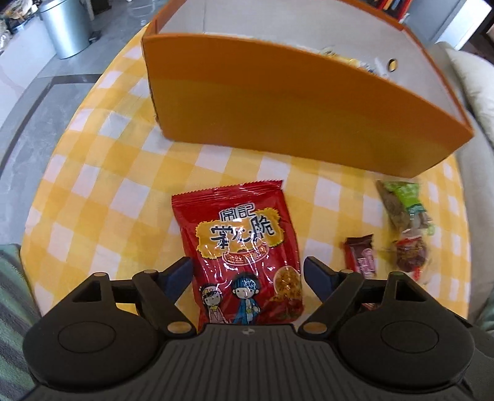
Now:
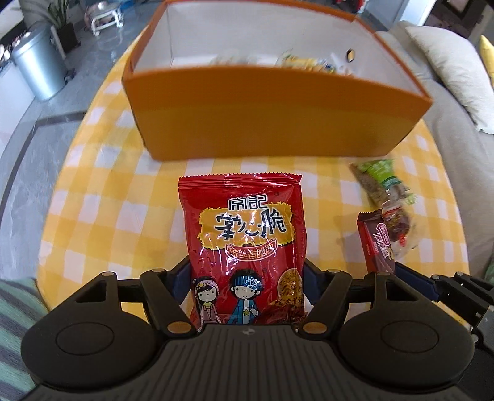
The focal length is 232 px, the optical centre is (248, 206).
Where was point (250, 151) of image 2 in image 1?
[274, 146]
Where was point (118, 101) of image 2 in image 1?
[137, 67]
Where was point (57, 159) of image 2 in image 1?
[67, 119]
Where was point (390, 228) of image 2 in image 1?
[406, 259]
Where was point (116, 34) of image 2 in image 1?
[149, 3]
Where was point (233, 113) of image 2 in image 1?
[266, 100]
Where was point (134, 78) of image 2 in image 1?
[156, 38]
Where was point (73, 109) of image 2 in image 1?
[92, 71]
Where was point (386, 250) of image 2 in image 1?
moved
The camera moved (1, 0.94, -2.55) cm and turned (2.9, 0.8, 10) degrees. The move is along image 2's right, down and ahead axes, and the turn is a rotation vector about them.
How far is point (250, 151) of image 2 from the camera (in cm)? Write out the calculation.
Same point in image 1: (274, 146)
Lens distortion: small
Without the rotation = (274, 146) rotated by (-2.9, -0.8, -10) degrees = (261, 155)
Shift in x = 261 − 250 = 11 px
Pixels from centre = 261 − 248 = 13 px
Depth = (focal length × move right − pixels from centre × move ahead) / shift = (232 × 1 − 13 × (-2.55)) / 11 = (232 − (-33.15)) / 11 = 265.15 / 11 = 24.1 cm
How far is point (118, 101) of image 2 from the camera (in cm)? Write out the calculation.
Same point in image 1: (137, 67)
Lens distortion: too large to triangulate
Depth by eye ≈ 26.2 cm
